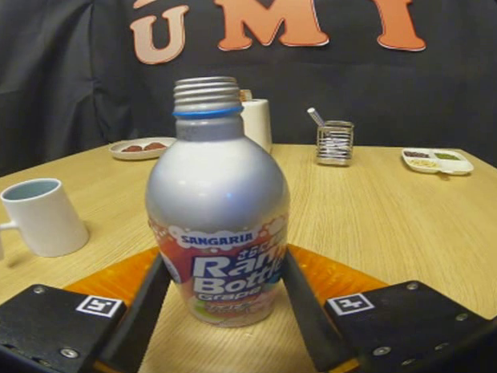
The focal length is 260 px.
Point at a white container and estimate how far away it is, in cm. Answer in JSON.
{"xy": [259, 123], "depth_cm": 54.7}
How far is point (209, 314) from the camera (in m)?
0.126
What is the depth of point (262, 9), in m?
0.707
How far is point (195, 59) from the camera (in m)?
0.867
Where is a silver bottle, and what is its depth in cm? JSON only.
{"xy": [217, 204], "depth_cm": 9.4}
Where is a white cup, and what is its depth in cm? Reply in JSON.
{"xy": [42, 216], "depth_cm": 22.4}
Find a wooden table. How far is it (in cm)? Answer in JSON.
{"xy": [419, 228], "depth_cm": 23.0}
